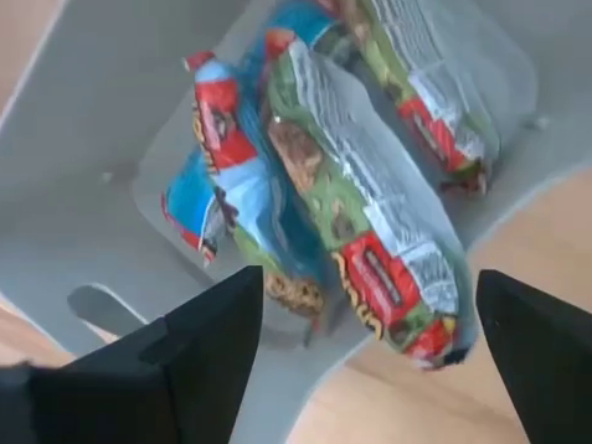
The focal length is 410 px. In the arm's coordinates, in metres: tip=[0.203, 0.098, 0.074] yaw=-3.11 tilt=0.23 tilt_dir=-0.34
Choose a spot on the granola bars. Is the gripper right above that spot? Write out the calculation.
Granola bars: at (360, 233)
Going straight down, the gripper lands at: (378, 271)
Error right in the image ≈ -0.007 m
Error up in the image ≈ 0.010 m
Image right, in the arm's axes = (cos(yaw), sin(yaw)) = (cos(-3.11), sin(-3.11)) = (-1.000, -0.032)
Image up, in the arm's axes = (-sin(yaw), cos(yaw)) = (0.032, -1.000)
Move = error right × image right + error up × image up = -0.007 × (-1.000, -0.032) + 0.010 × (0.032, -1.000) = (0.007, -0.010) m
Target = tip + move = (0.203, 0.098) + (0.007, -0.010) = (0.210, 0.088) m
Distance to move = √(0.007² + (-0.010)²) = 0.012 m
Lined up (within 0.02 m)? 0.012 < 0.02, so yes
